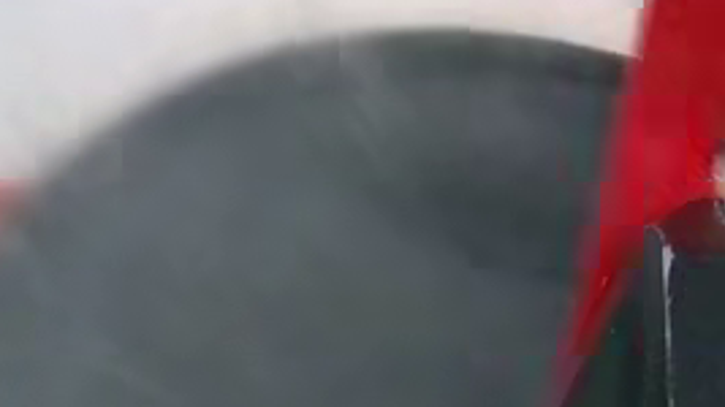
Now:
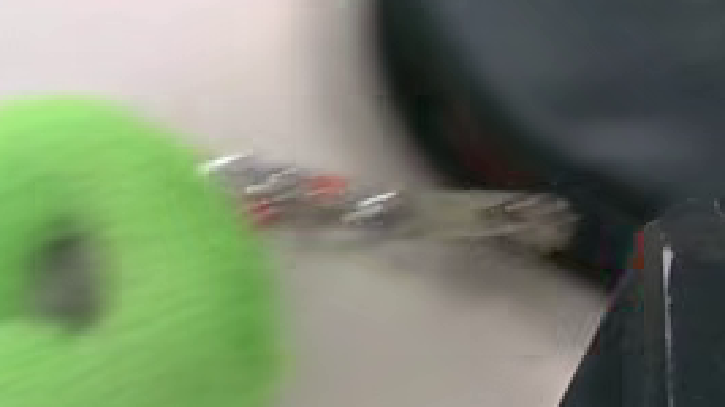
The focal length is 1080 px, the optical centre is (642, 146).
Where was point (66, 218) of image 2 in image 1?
out of view
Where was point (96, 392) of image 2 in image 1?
out of view
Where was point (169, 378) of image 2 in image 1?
out of view
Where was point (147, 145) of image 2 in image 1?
out of view
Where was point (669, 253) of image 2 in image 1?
on the gripper
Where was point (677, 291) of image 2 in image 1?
on the gripper
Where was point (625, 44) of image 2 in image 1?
out of view
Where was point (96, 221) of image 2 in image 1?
out of view
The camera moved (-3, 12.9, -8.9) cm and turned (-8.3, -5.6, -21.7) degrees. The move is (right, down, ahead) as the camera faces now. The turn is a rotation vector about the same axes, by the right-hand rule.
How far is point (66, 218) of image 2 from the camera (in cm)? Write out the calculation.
Match in image 1: out of view, so can't triangulate
Estimated depth ≈ 17.2 cm
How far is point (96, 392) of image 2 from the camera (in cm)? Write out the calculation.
Match in image 1: out of view, so can't triangulate
Estimated depth ≈ 15.1 cm
